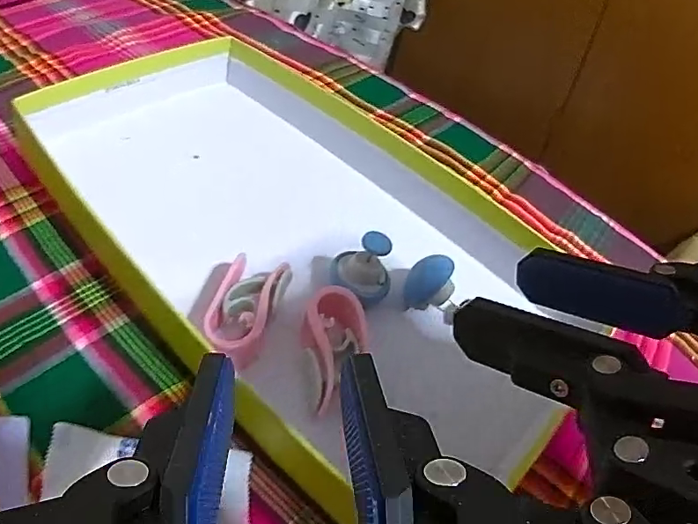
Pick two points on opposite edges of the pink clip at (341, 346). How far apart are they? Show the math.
True span ≈ 2.4 cm
Edges: (307, 353), (368, 341)
Span in the image = √((368 - 307)² + (353 - 341)²) = 62 px
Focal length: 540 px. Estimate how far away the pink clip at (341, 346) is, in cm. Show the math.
Distance = focal length × true span / span in the image = 540 × 2.4 / 62 = 20.9 cm
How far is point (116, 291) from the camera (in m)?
0.220
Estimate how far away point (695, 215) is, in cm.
82.3
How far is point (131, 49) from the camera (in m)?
0.382
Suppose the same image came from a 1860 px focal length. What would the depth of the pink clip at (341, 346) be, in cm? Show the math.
Distance = focal length × true span / span in the image = 1860 × 2.4 / 62 = 72.0 cm
